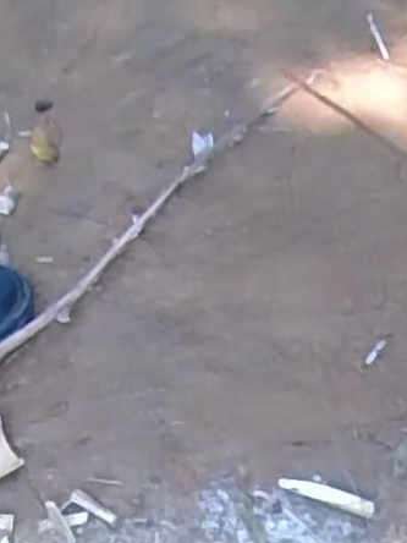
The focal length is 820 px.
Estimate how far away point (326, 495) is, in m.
0.622
